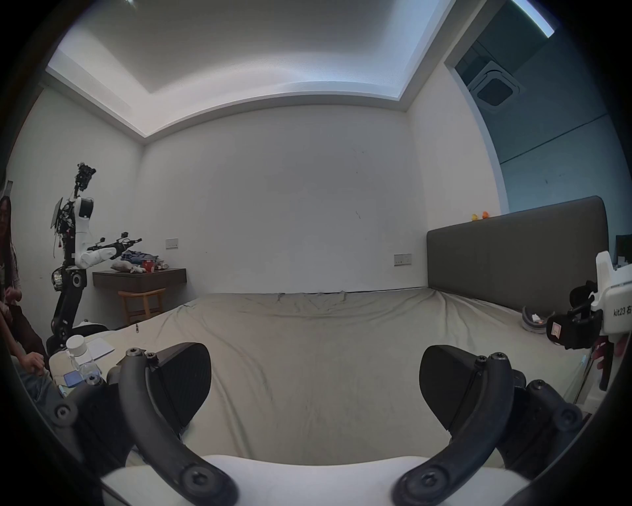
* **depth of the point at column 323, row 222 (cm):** 152.8
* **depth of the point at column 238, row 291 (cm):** 152.2
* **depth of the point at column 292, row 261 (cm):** 152.6
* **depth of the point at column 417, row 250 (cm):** 152.0
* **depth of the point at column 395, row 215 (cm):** 152.6
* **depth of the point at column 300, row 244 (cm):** 152.7
